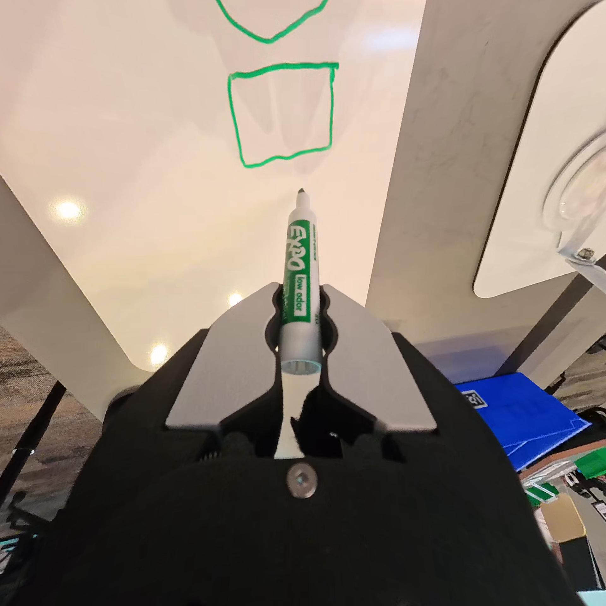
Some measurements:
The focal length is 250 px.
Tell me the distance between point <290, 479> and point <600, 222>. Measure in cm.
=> I get 37.8 centimeters.
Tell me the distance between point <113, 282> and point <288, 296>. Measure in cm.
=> I get 15.1 centimeters.
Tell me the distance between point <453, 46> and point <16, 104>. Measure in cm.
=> I get 23.0 centimeters.
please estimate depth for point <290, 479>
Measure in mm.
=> 51 millimeters from the camera.
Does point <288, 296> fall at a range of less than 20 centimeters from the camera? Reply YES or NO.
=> YES.
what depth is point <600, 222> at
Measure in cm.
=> 25.2 centimeters or so.
